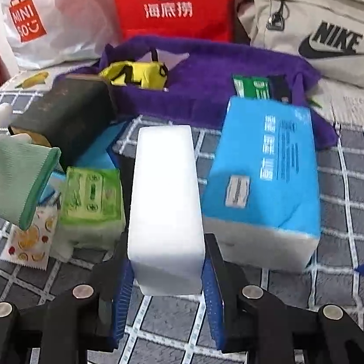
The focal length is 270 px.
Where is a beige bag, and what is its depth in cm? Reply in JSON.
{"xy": [328, 36], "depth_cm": 35.3}
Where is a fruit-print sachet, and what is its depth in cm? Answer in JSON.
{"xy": [30, 237], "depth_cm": 22.7}
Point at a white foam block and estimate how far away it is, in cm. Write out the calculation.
Pixel: (166, 190)
Edge pixels: (130, 210), (201, 210)
Span in the image = 201 - 130 = 71 px
Physical span ≈ 2.9 cm
Distance from the camera = focal length · physical span / span in the image = 270 · 2.9 / 71 = 11.0 cm
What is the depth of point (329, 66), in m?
0.38
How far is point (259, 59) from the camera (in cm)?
41.7
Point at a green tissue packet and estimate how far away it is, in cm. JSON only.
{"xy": [92, 203], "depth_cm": 22.2}
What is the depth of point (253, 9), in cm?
42.4
